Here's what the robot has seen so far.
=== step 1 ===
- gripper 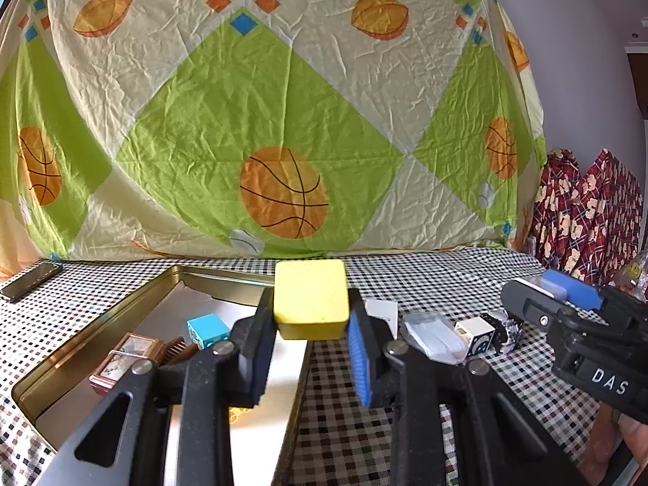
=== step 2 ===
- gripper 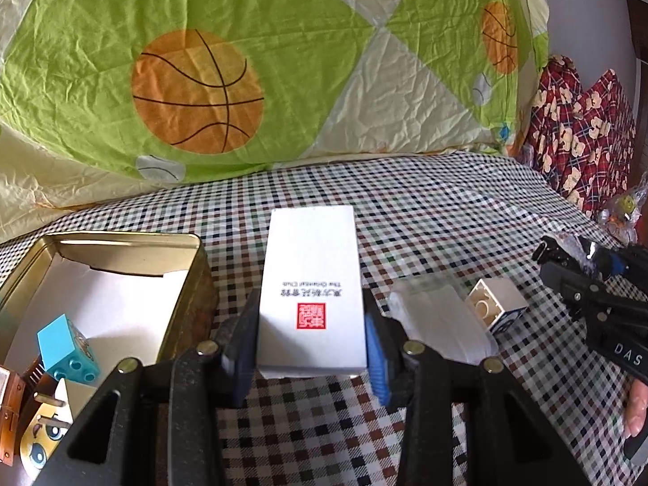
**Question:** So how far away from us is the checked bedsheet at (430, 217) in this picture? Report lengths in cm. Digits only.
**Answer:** 29.1

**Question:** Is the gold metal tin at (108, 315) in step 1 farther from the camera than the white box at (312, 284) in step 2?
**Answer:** yes

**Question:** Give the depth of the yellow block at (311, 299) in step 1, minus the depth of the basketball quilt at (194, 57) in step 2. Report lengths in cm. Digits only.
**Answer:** -13.4

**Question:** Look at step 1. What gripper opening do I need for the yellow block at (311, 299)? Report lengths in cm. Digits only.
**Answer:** 3.0

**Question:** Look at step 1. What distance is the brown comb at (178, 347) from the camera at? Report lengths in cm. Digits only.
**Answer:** 22.0

